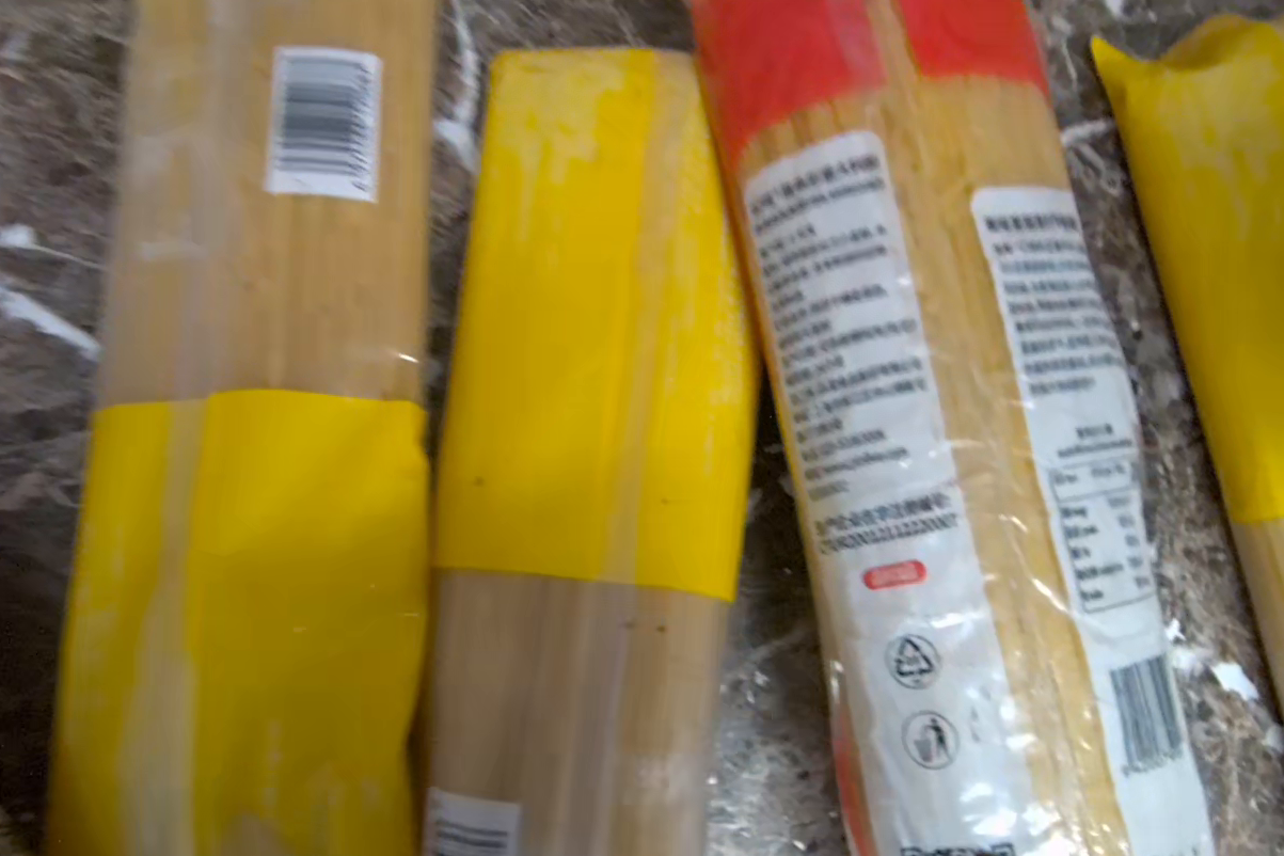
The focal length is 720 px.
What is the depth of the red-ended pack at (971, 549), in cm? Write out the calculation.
Physical size ≈ 7.6 cm
Edges: (814, 583), (1144, 512)
Apparent size = √((1144 − 814)² + (583 − 512)²) = 338 px
Depth = focal length × physical size / apparent size = 720 × 7.6 / 338 = 16.2 cm
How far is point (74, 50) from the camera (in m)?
0.205
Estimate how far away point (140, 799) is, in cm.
14.8
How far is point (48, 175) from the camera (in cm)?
19.8
